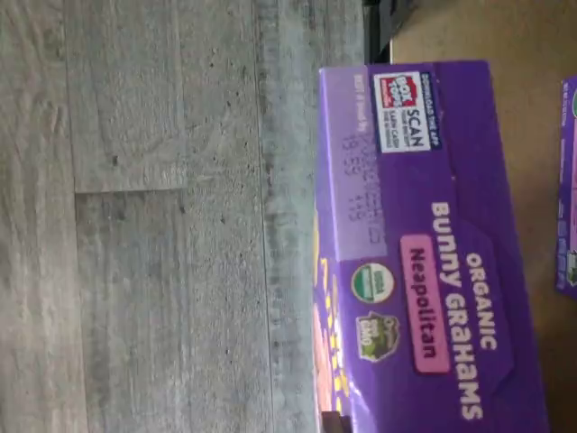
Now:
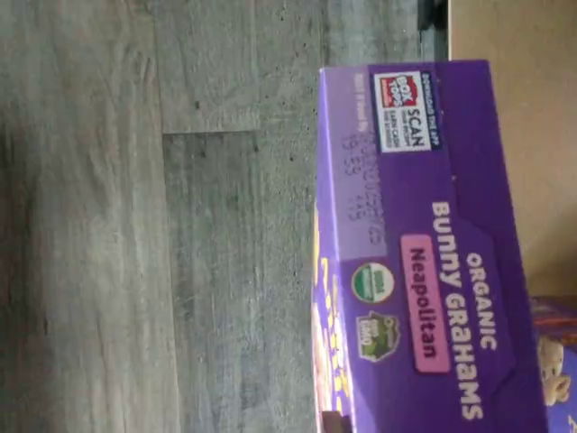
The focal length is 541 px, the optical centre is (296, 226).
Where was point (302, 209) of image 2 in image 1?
[236, 278]
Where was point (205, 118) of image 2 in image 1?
[124, 175]
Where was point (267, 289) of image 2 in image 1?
[194, 370]
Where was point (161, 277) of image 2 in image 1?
[72, 356]
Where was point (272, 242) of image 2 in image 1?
[201, 315]
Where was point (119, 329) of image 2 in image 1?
[24, 416]
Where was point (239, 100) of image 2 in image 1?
[163, 155]
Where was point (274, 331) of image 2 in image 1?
[203, 418]
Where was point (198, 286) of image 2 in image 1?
[115, 367]
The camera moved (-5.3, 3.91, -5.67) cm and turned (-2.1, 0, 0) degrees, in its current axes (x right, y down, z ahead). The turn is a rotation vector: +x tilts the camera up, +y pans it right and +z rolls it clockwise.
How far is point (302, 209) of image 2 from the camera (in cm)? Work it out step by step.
In image 1: (236, 278)
Lens distortion: small
Without the rotation = (236, 278) rotated by (2.1, 0, 0) degrees = (236, 258)
Disparity in x = 236 - 302 = -66 px
Pixels from centre = 236 - 296 = -60 px
Depth = (focal length * move right - pixels from centre * move ahead) / disparity = (541 * (-5.3) - (-60) * (-5.67)) / (-66) = (-2867.3 - 340.2) / (-66) = -3207.5 / (-66) = 48.6 cm
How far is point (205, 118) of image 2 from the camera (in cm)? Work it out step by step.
In image 1: (124, 175)
Lens distortion: small
Without the rotation = (124, 175) rotated by (2.1, 0, 0) degrees = (123, 155)
Disparity in x = 123 - 205 = -82 px
Pixels from centre = 123 - 296 = -173 px
Depth = (focal length * move right - pixels from centre * move ahead) / disparity = (541 * (-5.3) - (-173) * (-5.67)) / (-82) = (-2867.3 - 980.91) / (-82) = -3848.21 / (-82) = 46.9 cm
